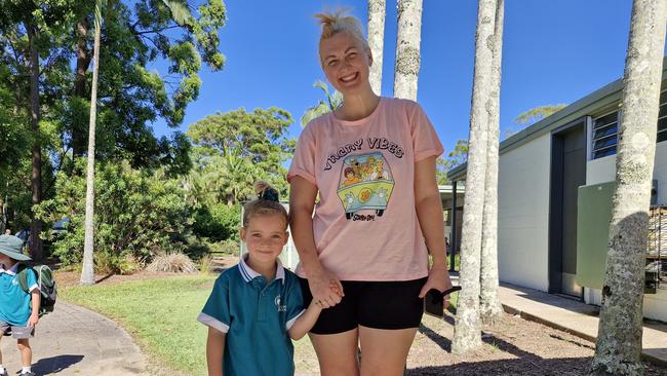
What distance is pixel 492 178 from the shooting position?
8.04 metres

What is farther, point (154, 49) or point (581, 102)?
point (154, 49)

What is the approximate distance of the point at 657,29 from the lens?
3705 mm

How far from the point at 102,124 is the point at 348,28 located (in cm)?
1408

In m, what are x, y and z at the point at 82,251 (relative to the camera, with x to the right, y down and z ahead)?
(-7.06, 1.78, 13.66)

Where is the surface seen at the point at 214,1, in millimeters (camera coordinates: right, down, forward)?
(-4147, -6516, 16969)

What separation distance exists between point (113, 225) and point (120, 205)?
59 centimetres

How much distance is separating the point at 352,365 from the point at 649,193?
3096 mm

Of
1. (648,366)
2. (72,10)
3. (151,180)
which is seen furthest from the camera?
(151,180)

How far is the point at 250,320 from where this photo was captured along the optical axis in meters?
1.97

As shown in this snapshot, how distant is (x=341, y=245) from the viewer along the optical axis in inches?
69.8

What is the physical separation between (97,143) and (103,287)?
4749 mm

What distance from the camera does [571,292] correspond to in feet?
35.9

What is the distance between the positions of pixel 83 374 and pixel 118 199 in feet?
32.0

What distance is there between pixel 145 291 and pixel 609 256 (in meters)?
9.72

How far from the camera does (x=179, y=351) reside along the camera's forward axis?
219 inches

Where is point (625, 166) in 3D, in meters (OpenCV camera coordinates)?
(2.24, -0.16, 3.73)

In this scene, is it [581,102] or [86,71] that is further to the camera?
[86,71]

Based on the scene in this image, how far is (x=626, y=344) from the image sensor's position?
3.76m

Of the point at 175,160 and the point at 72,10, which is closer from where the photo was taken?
the point at 72,10

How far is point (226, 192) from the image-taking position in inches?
1291

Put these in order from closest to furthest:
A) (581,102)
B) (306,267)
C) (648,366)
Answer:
(306,267)
(648,366)
(581,102)

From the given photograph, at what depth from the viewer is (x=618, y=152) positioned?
3.88 meters
